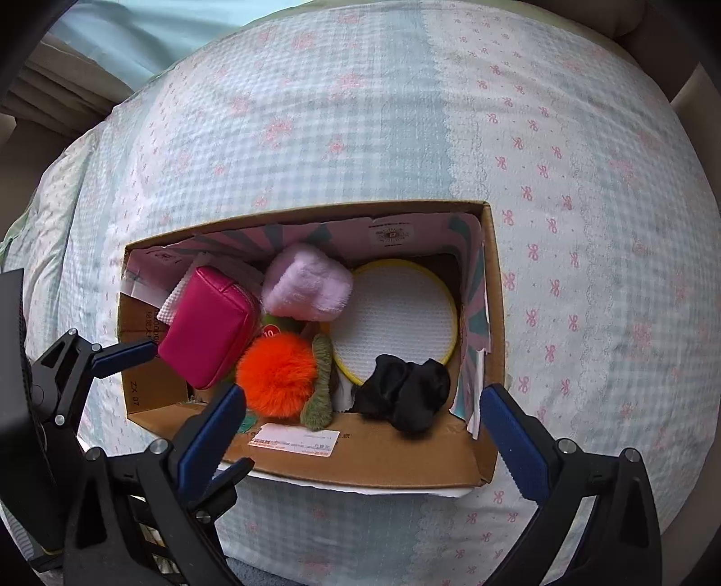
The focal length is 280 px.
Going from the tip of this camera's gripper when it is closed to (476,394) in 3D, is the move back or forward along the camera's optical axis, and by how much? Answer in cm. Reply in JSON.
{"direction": "forward", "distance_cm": 2.4}

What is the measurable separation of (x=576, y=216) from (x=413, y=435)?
260 mm

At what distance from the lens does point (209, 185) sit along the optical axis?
0.297 meters

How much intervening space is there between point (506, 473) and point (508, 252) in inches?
8.40

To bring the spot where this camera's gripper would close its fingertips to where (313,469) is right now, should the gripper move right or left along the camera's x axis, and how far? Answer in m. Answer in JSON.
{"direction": "left", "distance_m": 0.032}

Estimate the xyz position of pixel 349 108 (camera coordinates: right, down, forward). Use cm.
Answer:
(-1.3, -23.3, 26.0)

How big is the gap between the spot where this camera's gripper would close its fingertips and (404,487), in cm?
7.3

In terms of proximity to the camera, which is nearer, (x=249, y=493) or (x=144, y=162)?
(x=249, y=493)

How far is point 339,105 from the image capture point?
0.863 ft

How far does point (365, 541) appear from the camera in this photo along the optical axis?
0.229 meters

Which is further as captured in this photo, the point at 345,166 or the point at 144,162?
the point at 144,162

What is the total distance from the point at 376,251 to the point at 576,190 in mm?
229

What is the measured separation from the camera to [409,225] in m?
0.170

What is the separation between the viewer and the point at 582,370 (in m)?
0.201

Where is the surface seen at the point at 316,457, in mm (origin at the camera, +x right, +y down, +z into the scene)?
(-30, 101, 167)

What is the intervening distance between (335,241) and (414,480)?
165mm

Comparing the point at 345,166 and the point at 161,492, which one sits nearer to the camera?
the point at 161,492

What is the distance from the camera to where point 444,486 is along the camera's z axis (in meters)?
0.132

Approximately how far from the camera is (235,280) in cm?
22.5

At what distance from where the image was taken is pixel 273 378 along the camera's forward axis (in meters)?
0.194

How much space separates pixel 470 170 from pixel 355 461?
271 millimetres

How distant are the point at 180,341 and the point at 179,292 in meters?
0.054

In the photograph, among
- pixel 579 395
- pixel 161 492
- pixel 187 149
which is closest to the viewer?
pixel 161 492

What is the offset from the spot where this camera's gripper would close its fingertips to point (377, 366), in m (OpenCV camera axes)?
(0.011, 0.007, 0.077)

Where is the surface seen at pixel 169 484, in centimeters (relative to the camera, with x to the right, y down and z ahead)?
(-5.3, 4.8, 5.1)

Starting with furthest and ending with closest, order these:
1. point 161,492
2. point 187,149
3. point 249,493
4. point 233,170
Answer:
point 187,149, point 233,170, point 249,493, point 161,492

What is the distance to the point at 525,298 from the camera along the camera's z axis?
0.220 m
